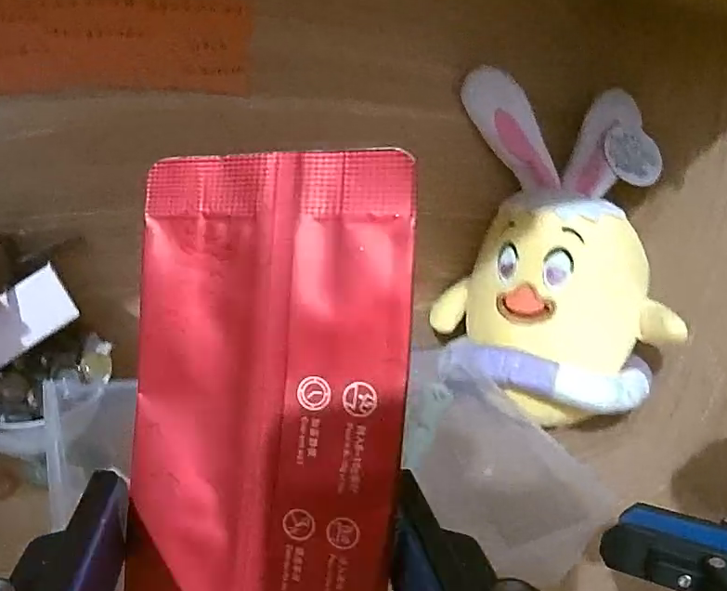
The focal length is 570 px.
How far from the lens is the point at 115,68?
0.30m

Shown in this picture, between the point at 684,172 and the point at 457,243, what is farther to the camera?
the point at 457,243

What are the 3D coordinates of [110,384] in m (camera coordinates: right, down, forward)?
(-0.128, 0.044, 0.266)

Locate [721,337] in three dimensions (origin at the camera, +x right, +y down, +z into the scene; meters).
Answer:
(0.285, 0.026, 0.385)

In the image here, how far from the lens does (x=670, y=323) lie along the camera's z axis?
35.4 cm

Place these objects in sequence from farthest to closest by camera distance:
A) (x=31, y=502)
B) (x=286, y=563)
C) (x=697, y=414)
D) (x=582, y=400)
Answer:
(x=697, y=414) > (x=582, y=400) > (x=31, y=502) > (x=286, y=563)

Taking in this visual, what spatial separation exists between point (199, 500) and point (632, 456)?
43.1 cm

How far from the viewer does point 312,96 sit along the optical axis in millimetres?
372

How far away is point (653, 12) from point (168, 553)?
0.51 meters

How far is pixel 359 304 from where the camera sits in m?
0.09

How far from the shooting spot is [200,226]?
0.317 ft

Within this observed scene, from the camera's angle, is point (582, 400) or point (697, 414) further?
point (697, 414)

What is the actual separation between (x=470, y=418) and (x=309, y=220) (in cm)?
29.4

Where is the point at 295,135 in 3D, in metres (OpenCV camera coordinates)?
(-0.044, -0.110, 0.379)

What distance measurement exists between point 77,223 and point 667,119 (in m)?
0.46

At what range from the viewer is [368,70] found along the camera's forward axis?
1.257ft

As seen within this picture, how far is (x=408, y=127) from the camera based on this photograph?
0.42 meters

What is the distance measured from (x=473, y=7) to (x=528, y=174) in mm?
138

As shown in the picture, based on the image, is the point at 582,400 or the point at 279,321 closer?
the point at 279,321

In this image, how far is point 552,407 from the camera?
0.39m

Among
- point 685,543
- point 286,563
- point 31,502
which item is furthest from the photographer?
point 31,502

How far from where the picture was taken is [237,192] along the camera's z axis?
0.10 metres

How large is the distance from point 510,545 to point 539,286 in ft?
0.58
